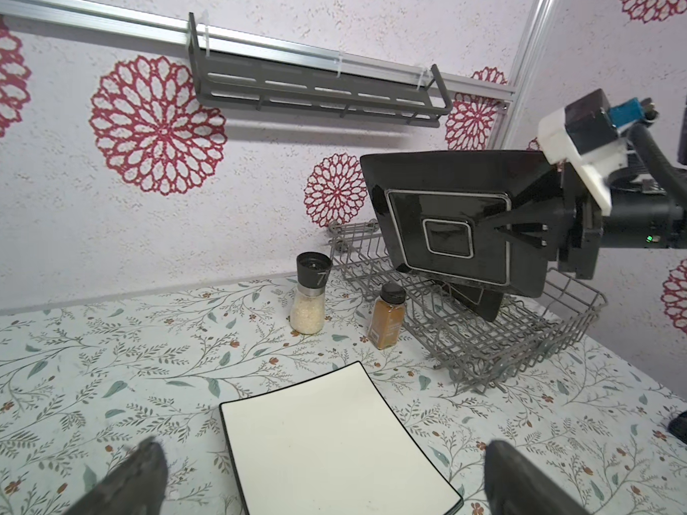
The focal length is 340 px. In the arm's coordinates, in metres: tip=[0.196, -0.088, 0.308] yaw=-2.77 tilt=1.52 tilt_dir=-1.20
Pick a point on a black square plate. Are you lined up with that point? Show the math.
Black square plate: pixel (449, 199)
Spot straight below the gripper: below the picture
Offset right in the picture ≈ 0.142 m
Offset up in the picture ≈ 0.307 m
Picture right, in the arm's axes = (cos(yaw), sin(yaw)) = (cos(-2.77), sin(-2.77)) = (-0.932, -0.363)
Picture up, in the arm's axes = (-sin(yaw), cos(yaw)) = (0.363, -0.932)
Move = offset right × picture right + offset up × picture up = 0.142 × (-0.932, -0.363) + 0.307 × (0.363, -0.932) = (-0.021, -0.338) m
Target = tip + move = (0.196, -0.088) + (-0.021, -0.338) = (0.175, -0.426) m
Length of the move = √((-0.021)² + (-0.338)²) = 0.339 m
Lined up (within 0.02 m)? 0.339 ≥ 0.02, so no
